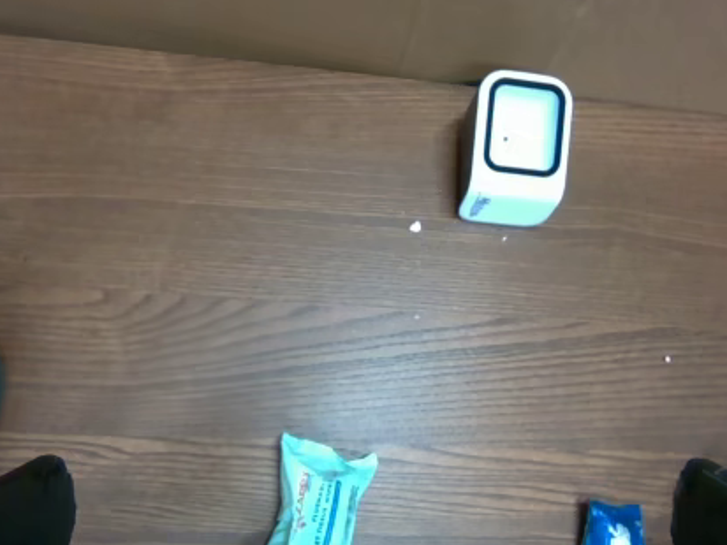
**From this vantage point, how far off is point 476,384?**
Around 515 mm

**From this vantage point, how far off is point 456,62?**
Around 588 mm

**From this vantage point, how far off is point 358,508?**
Around 467 mm

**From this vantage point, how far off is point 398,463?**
Around 483 mm

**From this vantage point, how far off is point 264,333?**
Around 502 mm

